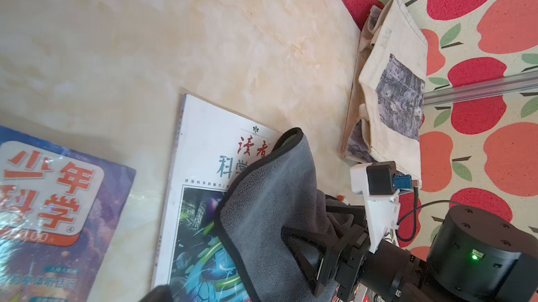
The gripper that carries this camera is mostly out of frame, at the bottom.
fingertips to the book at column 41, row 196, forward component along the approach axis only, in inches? About 2.4 inches along the axis.
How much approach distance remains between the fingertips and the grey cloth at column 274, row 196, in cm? About 16.8 centimetres, forward only.
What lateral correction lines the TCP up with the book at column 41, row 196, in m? 0.156 metres left, roughly.
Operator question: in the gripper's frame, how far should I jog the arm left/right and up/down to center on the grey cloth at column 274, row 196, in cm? It's 1.3 centimetres left and 7.2 centimetres down.
